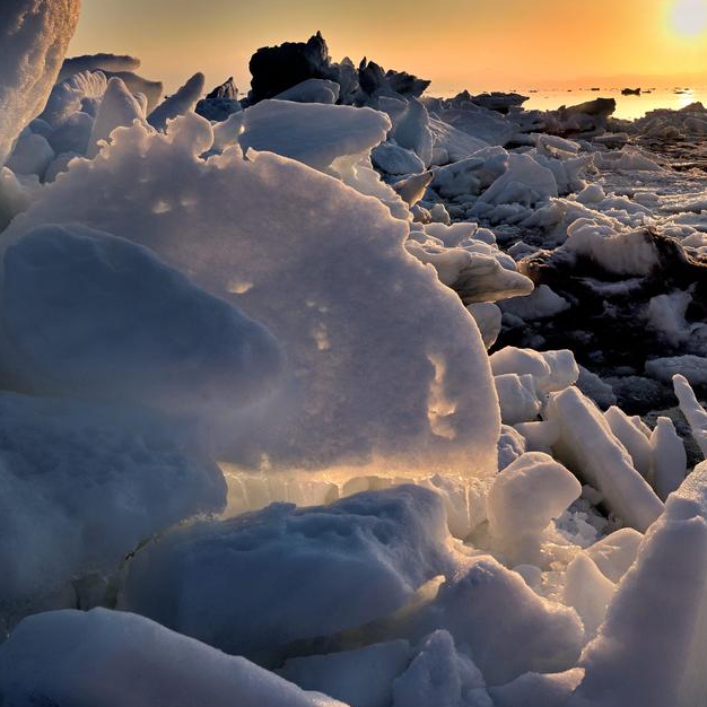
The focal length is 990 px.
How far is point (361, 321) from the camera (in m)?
2.215
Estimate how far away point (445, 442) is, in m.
2.195
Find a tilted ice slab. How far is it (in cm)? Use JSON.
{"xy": [303, 294], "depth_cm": 222.3}
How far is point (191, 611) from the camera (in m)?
1.732
